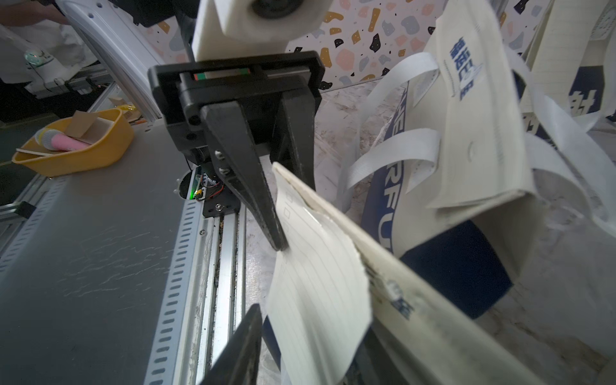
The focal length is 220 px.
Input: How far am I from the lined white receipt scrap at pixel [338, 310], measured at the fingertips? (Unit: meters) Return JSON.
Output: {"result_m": 0.021}
